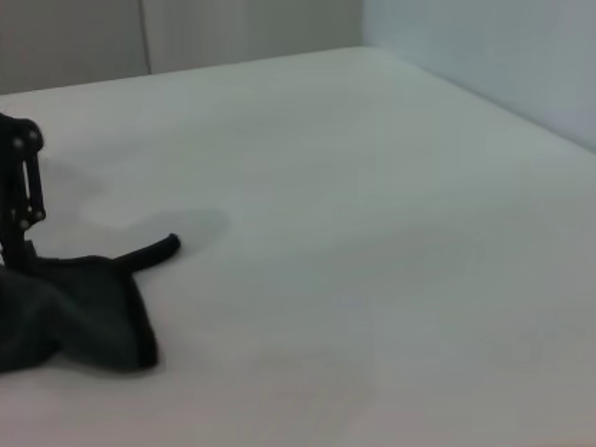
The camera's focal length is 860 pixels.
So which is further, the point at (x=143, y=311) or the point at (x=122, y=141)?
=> the point at (x=122, y=141)
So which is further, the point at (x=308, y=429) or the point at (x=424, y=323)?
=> the point at (x=424, y=323)
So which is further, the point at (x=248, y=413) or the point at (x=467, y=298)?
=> the point at (x=467, y=298)
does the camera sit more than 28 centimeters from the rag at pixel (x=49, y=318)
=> yes
